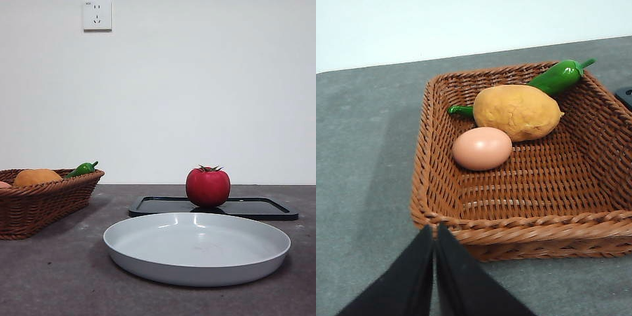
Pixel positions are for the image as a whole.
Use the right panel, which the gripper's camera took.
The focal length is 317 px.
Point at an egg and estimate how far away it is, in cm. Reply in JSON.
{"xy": [482, 147], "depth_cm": 30.6}
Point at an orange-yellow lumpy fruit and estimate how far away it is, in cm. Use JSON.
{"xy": [517, 113], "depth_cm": 32.6}
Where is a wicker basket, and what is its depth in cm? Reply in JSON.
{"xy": [520, 224], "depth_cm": 19.4}
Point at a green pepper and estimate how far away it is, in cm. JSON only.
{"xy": [555, 77], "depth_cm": 36.9}
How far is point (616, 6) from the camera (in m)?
0.670
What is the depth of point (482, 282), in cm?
8.0
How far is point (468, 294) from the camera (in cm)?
7.6
